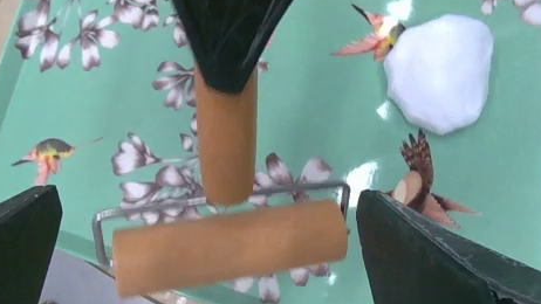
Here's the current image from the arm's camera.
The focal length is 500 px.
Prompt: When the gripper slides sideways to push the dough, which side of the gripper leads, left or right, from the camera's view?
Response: right

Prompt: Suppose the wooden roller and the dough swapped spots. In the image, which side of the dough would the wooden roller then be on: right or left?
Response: right

